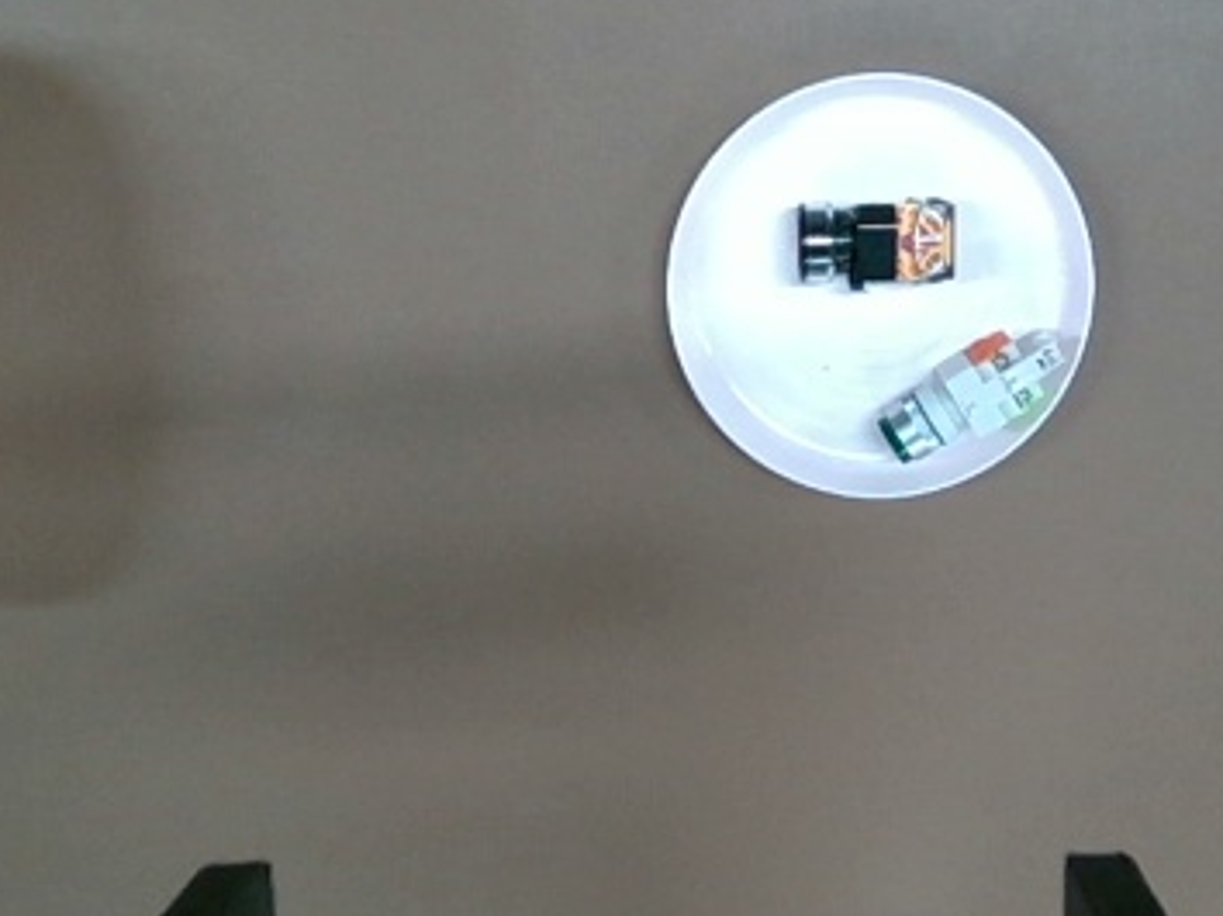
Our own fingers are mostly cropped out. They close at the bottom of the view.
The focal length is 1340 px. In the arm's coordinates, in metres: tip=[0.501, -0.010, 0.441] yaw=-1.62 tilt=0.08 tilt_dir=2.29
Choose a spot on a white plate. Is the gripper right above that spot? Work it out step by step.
White plate: pixel (792, 364)
Going straight down, the gripper lands at: (782, 357)
Gap right in the image ~ 0.004 m
Gap up in the image ~ -0.004 m
Image right, in the arm's axes = (cos(yaw), sin(yaw)) = (cos(-1.62), sin(-1.62)) = (-0.049, -0.999)
Image up, in the arm's axes = (-sin(yaw), cos(yaw)) = (0.999, -0.049)
Move = gap right * image right + gap up * image up = 0.004 * (-0.049, -0.999) + (-0.004) * (0.999, -0.049) = (-0.004, -0.004) m
Goal = tip + move = (0.501, -0.010) + (-0.004, -0.004) = (0.497, -0.014) m
Length of the move = sqrt((-0.004)**2 + (-0.004)**2) = 0.006 m
Lined up (within 0.02 m)? 0.006 < 0.02, so yes
